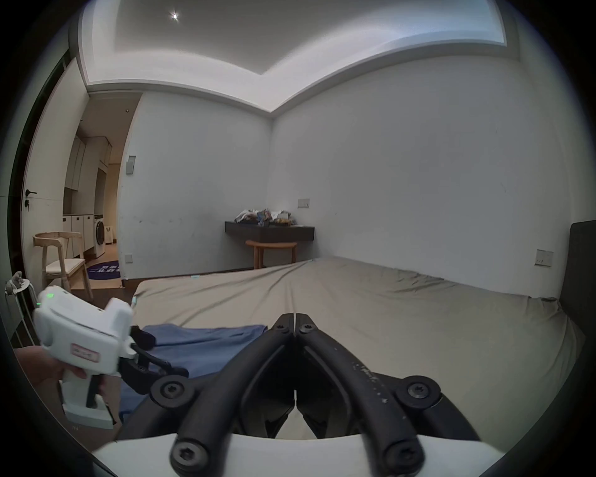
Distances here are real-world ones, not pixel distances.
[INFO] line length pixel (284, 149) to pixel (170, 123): 1.50 metres
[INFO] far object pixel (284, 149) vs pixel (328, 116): pixel (284, 149)
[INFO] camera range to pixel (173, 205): 1.66 metres
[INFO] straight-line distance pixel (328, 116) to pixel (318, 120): 0.13 metres
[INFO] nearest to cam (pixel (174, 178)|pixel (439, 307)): pixel (439, 307)
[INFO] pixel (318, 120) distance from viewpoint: 1.67 metres
